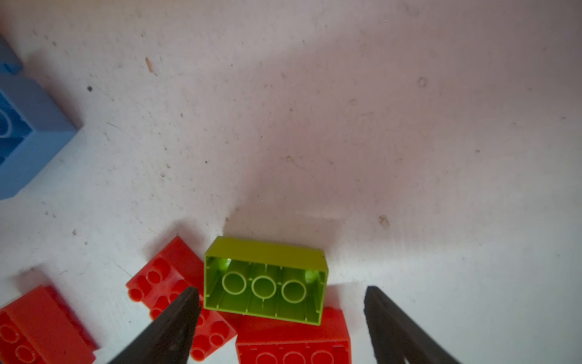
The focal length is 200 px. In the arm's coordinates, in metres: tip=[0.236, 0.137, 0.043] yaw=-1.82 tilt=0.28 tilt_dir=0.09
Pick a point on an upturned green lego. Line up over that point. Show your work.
Upturned green lego: pixel (264, 280)
Spot straight below the gripper: (280, 278)
Gap right in the picture ≈ -0.009 m
Gap up in the picture ≈ -0.005 m
Picture right, in the arm's axes = (cos(yaw), sin(yaw)) = (cos(-1.82), sin(-1.82)) = (-0.247, -0.969)
Picture up, in the arm's axes = (-sin(yaw), cos(yaw)) = (0.969, -0.247)
Move = gap right · picture right + gap up · picture up = -0.009 · (-0.247, -0.969) + (-0.005) · (0.969, -0.247) = (-0.003, 0.010) m
New position = tip + move = (0.236, 0.137) + (-0.003, 0.010) = (0.233, 0.147) m
Length of the move = √((-0.003)² + 0.010²) = 0.010 m
Lined up to begin with (within 0.02 m)? 0.010 < 0.02, so yes
